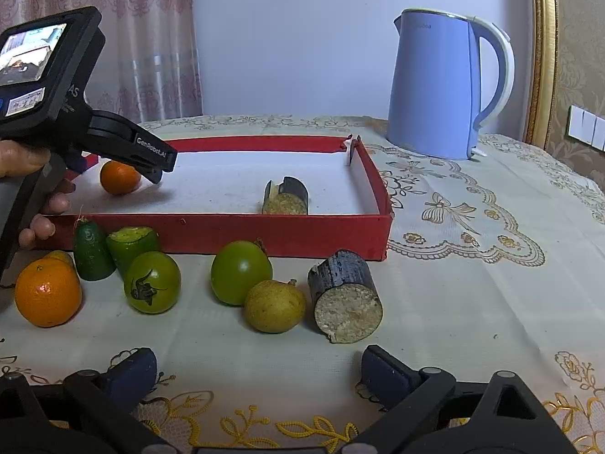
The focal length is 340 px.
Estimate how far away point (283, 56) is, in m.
1.059
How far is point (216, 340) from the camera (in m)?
0.173
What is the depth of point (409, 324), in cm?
17.8
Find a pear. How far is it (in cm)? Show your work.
Pixel: (274, 305)
Edges: (243, 306), (306, 306)
Apparent span = 306 - 243 = 63 px
Physical span ≈ 3.2 cm
Depth = focal length * physical span / apparent span = 340 * 3.2 / 63 = 17.3 cm
